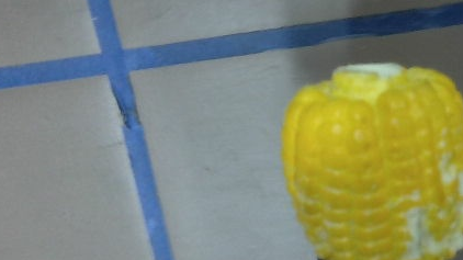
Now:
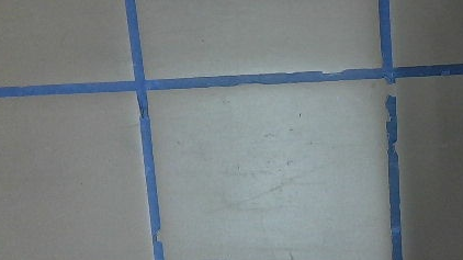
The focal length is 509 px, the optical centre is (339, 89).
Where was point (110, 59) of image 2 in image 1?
[41, 13]
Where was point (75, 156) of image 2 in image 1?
[4, 213]
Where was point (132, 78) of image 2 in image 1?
[95, 48]
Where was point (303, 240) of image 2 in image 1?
out of view
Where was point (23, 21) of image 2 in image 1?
out of view
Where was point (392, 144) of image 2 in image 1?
out of view
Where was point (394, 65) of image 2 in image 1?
out of view
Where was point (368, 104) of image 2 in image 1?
out of view
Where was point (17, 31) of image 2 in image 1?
out of view
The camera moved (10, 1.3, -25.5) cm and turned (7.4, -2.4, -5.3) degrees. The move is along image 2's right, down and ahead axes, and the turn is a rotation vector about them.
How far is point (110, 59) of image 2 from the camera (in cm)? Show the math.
Match in image 1: (41, 13)
Lens distortion: small
Corrected for the turn = (41, 13) rotated by (-7.4, 2.4, 5.3) degrees = (78, 55)
Disparity in x = 78 - 110 = -32 px
Pixels from centre = 78 - 339 = -261 px
Depth = (focal length * move right - pixels from centre * move ahead) / disparity = (509 * 10 - (-261) * (-25.5)) / (-32) = (5090 - 6655.5) / (-32) = -1565.5 / (-32) = 48.9 cm
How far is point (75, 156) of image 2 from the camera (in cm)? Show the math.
Match in image 1: (4, 213)
Lens distortion: small
Corrected for the turn = (4, 213) rotated by (-7.4, 2.4, 5.3) degrees = (9, 249)
Disparity in y = 249 - 156 = 93 px
Pixels from centre = 249 - 89 = 160 px
Depth = (focal length * move down - pixels from centre * move ahead) / disparity = (509 * 1.3 - 160 * (-25.5)) / 93 = (661.7 - (-4080)) / 93 = 4741.7 / 93 = 51.0 cm
